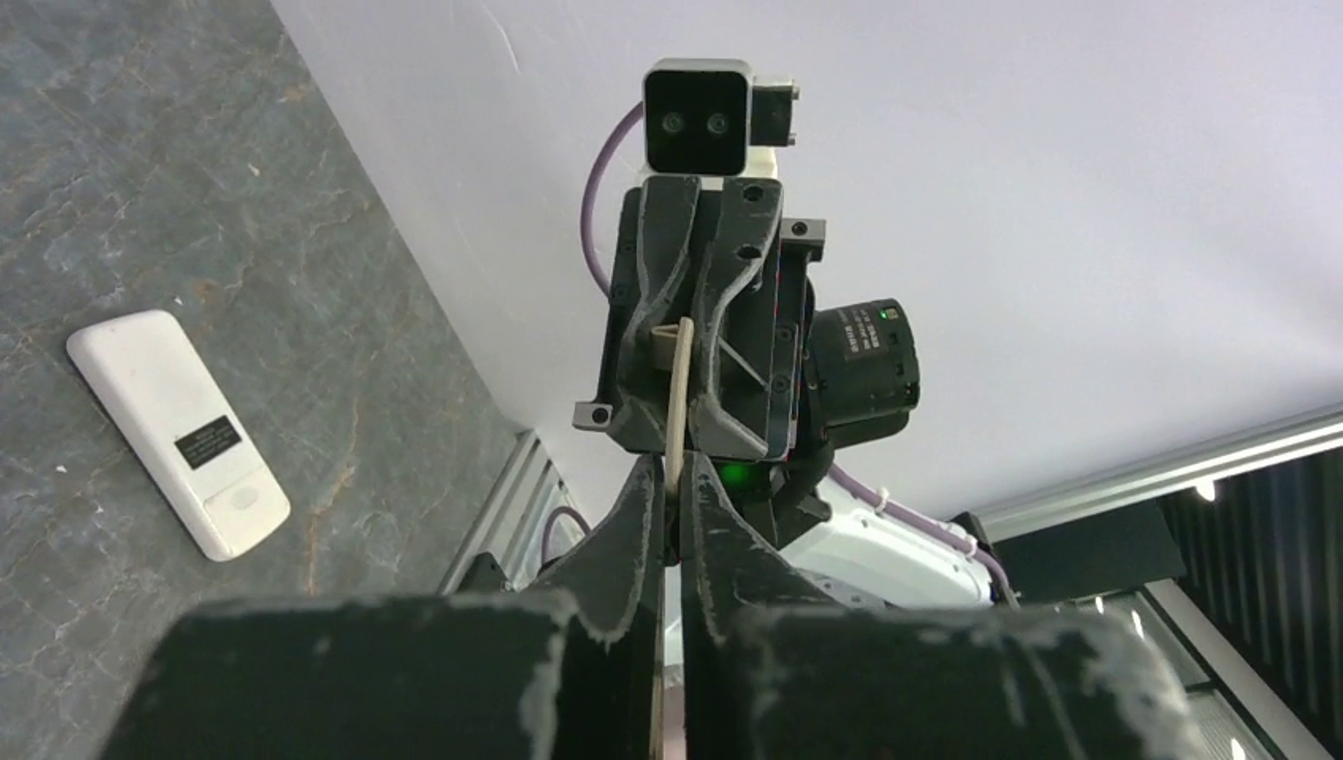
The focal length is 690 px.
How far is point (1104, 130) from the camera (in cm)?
61.6
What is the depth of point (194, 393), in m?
0.360
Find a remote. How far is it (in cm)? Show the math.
Pixel: (132, 355)
Endpoints: (111, 320), (258, 542)
Size in pixels = √((258 − 111)² + (542 − 320)²) = 266 px
Actual size ≈ 13.2 cm
Depth = focal length × actual size / size in pixels = 690 × 13.2 / 266 = 34.2 cm
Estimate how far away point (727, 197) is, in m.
0.245
